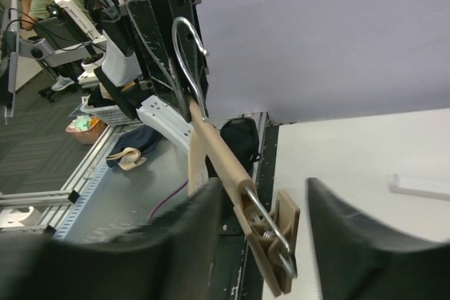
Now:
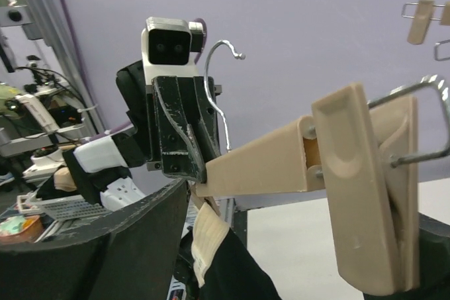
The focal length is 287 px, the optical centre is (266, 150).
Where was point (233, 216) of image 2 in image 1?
[265, 131]
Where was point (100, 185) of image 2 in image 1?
[134, 101]
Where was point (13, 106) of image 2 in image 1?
[54, 12]
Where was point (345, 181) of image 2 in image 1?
moved
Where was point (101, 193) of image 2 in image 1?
[137, 110]
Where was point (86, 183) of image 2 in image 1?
[121, 99]
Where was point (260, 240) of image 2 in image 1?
[288, 156]
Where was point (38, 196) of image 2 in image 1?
[89, 103]
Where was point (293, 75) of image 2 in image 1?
out of view
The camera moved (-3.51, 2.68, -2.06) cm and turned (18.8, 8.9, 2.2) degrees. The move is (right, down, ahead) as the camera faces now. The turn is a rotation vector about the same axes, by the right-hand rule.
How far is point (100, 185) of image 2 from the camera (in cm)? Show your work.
Match in image 1: (134, 101)
Lens distortion: small
Without the rotation = (134, 101) rotated by (-18.8, -8.9, -2.2) degrees = (75, 203)
Parallax in x = 75 - 100 = -25 px
Pixels from centre = 75 - 266 = -191 px
Depth = (focal length · move right - pixels from centre · move ahead) / parallax = (287 · (-3.51) - (-191) · (-2.06)) / (-25) = (-1007.37 - 393.46) / (-25) = -1400.83 / (-25) = 56.0 cm
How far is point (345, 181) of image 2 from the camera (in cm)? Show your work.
Match in image 1: it moved, so can't triangulate
Estimated depth ≈ 8.4 cm
